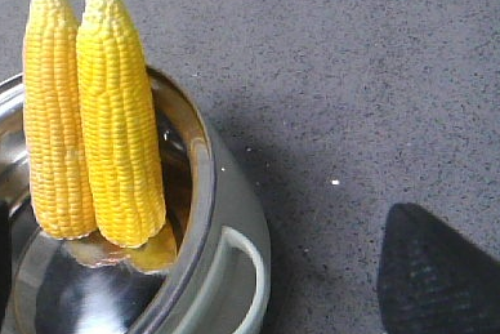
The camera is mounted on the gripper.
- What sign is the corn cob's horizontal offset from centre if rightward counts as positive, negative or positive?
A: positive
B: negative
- B
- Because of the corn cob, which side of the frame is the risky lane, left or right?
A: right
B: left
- B
